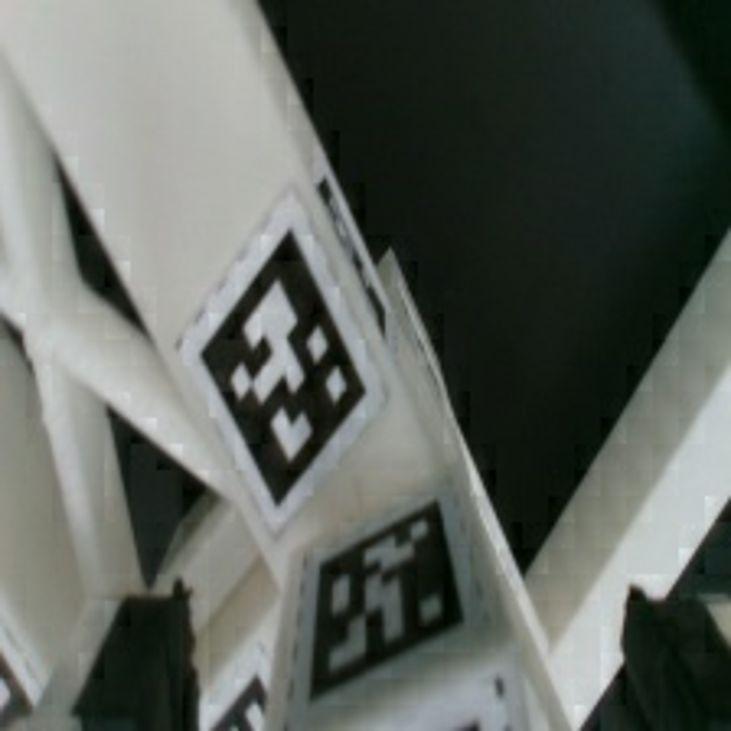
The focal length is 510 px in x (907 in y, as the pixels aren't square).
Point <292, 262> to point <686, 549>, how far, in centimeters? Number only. 15.0
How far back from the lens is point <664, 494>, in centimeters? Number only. 16.6
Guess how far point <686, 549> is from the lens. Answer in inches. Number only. 6.6
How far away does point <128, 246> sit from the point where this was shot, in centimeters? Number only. 8.3
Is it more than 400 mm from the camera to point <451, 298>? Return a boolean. False
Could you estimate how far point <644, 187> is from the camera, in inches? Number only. 7.1
